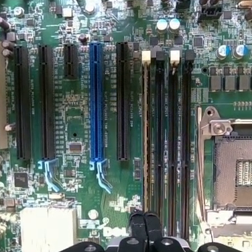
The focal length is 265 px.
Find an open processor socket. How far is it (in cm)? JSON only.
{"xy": [248, 166], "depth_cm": 20.4}
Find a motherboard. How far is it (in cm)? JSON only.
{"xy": [76, 116], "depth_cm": 21.4}
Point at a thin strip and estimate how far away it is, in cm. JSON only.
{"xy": [146, 128], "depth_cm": 20.7}
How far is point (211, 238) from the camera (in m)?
0.204
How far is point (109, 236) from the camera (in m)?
0.219
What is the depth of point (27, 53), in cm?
21.1
